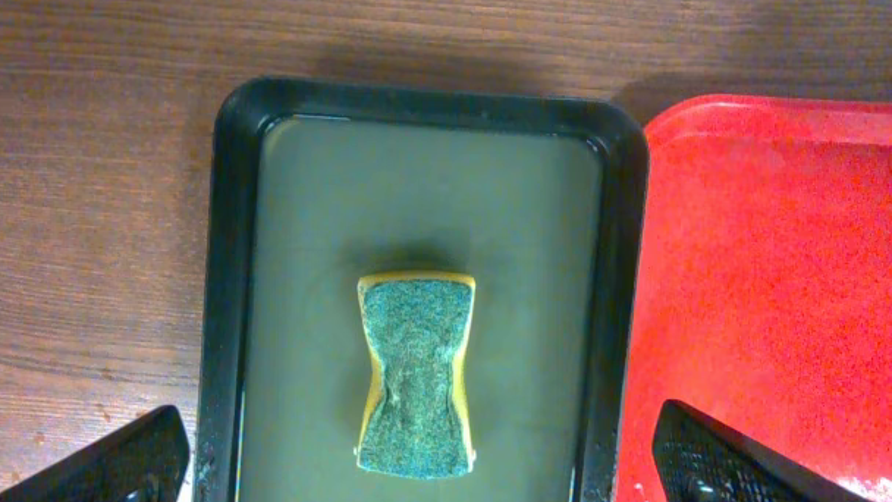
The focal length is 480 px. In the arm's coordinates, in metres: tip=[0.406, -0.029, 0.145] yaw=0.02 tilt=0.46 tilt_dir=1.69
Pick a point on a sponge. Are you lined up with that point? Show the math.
Sponge: at (417, 303)
Spot straight below the gripper: (434, 334)
Error right in the image ≈ -0.009 m
Error up in the image ≈ 0.014 m
Image right, in the arm's axes = (cos(yaw), sin(yaw)) = (cos(0.02), sin(0.02)) = (1.000, 0.020)
Image up, in the arm's axes = (-sin(yaw), cos(yaw)) = (-0.020, 1.000)
Move = error right · image right + error up · image up = -0.009 · (1.000, 0.020) + 0.014 · (-0.020, 1.000) = (-0.009, 0.014) m
Target = tip + move = (0.406, -0.029) + (-0.009, 0.014) = (0.397, -0.015) m
Distance to move = √((-0.009)² + 0.014²) = 0.017 m
Lined up (within 0.02 m)? 0.017 < 0.02, so yes
